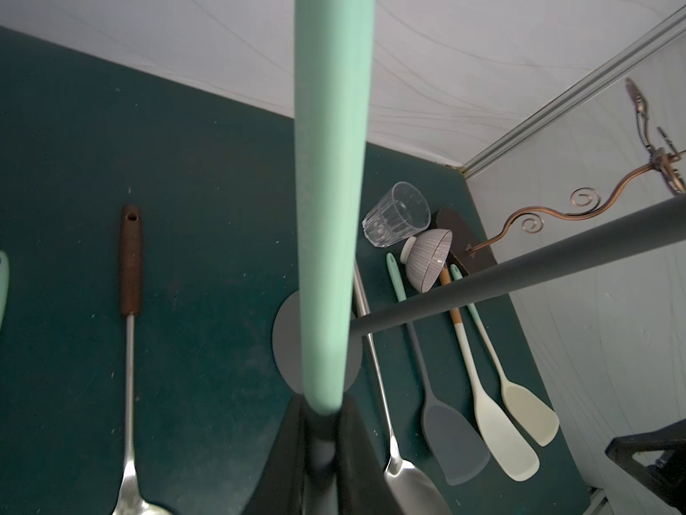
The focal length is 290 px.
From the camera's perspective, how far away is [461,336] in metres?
0.54

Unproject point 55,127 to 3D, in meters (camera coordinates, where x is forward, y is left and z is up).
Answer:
(0.291, 0.321, 0.136)

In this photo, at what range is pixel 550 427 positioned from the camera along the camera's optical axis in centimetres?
53.2

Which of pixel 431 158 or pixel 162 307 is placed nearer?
pixel 162 307

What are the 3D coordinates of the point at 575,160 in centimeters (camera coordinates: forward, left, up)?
(64.4, -48.5, 19.3)

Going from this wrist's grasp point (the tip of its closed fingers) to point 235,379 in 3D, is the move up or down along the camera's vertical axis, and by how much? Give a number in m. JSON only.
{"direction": "down", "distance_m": 0.079}

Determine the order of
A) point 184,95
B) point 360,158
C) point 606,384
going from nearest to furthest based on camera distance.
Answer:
point 360,158, point 184,95, point 606,384

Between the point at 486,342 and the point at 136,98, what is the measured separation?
68.7cm

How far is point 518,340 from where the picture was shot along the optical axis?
657 mm

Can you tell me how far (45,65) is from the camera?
30.4 cm

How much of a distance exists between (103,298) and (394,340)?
382 millimetres

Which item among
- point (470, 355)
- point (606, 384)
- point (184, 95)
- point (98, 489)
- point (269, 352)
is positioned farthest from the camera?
point (606, 384)

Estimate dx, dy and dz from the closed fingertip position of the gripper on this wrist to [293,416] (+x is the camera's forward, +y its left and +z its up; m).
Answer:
(-0.015, 0.006, 0.006)

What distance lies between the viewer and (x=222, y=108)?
0.43 m

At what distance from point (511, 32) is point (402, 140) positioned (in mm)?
244

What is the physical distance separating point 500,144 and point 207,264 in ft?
2.38

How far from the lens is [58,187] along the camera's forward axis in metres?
0.28

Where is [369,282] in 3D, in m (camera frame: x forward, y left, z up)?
(0.479, -0.041, -0.037)

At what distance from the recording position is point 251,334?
1.119ft

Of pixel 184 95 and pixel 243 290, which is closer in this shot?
pixel 243 290

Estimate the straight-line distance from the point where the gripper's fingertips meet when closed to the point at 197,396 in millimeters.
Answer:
255

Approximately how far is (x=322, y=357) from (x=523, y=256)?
0.583 ft

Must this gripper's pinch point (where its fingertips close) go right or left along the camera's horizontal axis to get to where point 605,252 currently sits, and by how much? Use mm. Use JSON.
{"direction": "right", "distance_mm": 145}

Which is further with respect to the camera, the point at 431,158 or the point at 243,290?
the point at 431,158

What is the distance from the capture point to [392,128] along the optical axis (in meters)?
0.61

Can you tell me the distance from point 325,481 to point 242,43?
0.47 metres

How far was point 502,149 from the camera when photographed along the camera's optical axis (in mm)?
735
